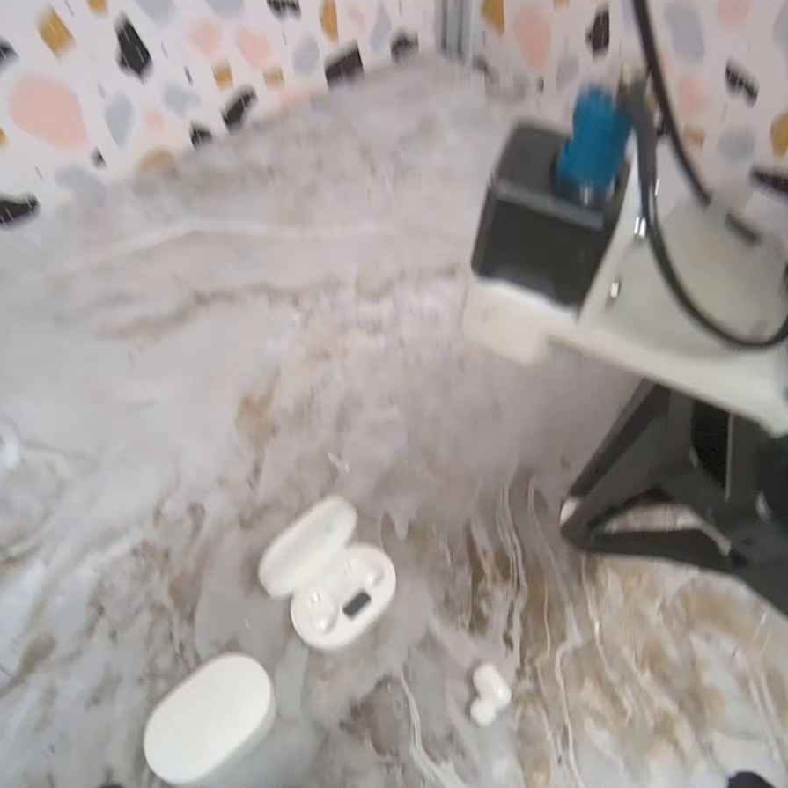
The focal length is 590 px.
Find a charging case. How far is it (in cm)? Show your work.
Pixel: (333, 576)
Opposite edges: (292, 524), (367, 629)
Span in pixels = sqrt((367 - 292)^2 + (629 - 524)^2) = 129 px
True span: about 6.3 cm
Depth = focal length * true span / span in pixels = 590 * 6.3 / 129 = 28.8 cm
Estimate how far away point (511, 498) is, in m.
0.365
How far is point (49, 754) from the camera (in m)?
0.282
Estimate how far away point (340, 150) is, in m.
0.600
